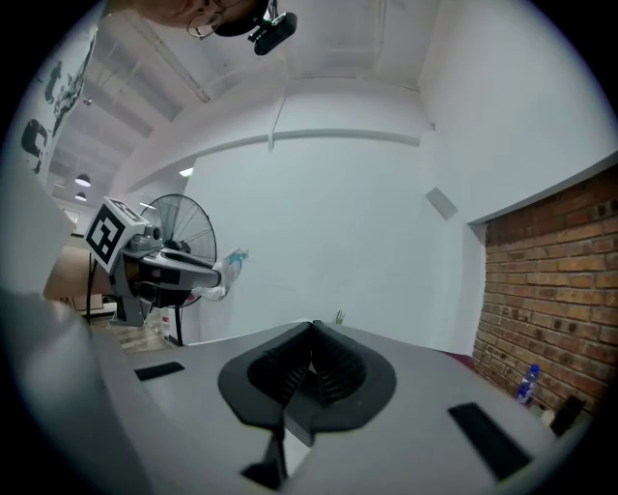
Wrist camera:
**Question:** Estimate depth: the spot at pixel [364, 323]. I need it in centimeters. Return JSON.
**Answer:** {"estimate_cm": 90.6}

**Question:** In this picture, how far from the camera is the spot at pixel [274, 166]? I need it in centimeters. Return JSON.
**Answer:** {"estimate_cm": 123.3}

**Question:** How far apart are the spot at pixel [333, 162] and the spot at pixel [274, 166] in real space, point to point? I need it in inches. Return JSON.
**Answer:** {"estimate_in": 21.2}

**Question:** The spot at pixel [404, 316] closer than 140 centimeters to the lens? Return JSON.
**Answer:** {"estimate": true}

